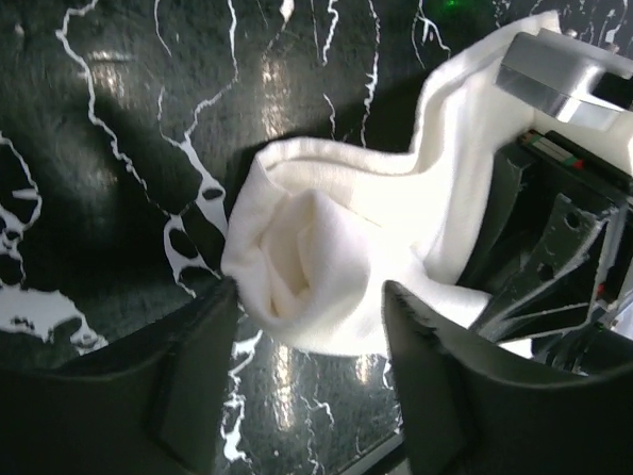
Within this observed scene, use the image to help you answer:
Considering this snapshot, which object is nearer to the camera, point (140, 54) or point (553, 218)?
point (140, 54)

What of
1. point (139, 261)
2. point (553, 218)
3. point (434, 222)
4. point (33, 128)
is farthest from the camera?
point (434, 222)

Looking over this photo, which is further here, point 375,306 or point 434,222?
point 434,222

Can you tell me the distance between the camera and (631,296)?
0.635 meters

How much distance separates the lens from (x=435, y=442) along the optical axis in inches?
3.32

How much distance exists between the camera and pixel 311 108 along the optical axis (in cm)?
15.4

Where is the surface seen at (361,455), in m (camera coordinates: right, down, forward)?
(0.030, 0.145, 0.275)

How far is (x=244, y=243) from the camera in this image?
0.491 feet

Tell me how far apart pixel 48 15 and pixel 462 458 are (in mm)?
130

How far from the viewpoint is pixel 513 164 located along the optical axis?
20.2 centimetres

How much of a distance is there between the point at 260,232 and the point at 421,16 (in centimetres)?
11.3

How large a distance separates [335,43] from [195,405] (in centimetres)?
12.7

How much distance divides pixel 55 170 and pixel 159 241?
0.037 m

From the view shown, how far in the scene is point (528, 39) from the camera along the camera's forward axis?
165 mm

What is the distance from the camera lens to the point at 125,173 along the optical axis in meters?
0.122

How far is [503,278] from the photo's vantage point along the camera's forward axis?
0.756ft

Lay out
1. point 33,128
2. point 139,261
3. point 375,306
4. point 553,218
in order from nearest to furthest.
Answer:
point 33,128 < point 139,261 < point 375,306 < point 553,218

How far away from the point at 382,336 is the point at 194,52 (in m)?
0.129

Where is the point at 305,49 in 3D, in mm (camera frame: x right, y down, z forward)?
(-4, -65, 144)

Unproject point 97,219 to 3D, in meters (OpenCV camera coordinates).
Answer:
(-0.065, -0.005, 0.122)

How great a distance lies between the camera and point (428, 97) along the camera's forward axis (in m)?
0.187

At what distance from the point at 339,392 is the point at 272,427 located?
1.74 inches

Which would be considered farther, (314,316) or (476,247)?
(476,247)
